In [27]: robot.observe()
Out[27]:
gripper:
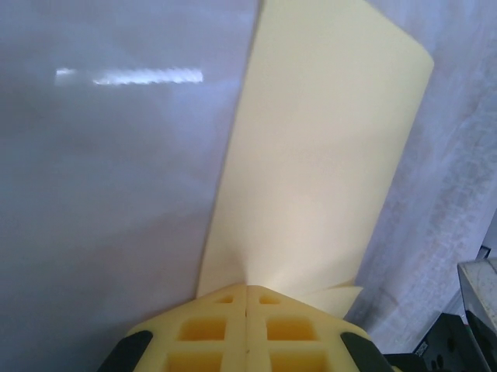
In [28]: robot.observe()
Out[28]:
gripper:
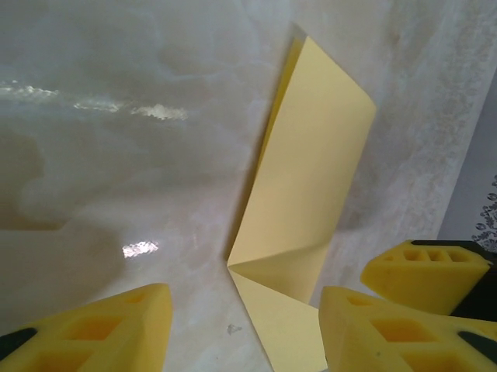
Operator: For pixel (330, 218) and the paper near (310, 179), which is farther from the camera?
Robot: Pixel (330, 218).
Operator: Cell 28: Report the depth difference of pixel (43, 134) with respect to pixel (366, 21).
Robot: -8.4 centimetres.
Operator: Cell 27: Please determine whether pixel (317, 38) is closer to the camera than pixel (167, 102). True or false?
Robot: False.
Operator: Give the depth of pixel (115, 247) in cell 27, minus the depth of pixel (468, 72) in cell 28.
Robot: -27.2 centimetres.
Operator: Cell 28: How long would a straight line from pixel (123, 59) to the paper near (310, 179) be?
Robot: 11.1 centimetres.
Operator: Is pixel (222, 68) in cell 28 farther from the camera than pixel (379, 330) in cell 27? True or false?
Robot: False.
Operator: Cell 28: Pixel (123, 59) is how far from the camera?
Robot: 7.9 centimetres.
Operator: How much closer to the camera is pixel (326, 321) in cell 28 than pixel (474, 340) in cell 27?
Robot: 4.5 centimetres.
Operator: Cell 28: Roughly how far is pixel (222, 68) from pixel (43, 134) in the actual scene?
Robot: 5.7 centimetres.
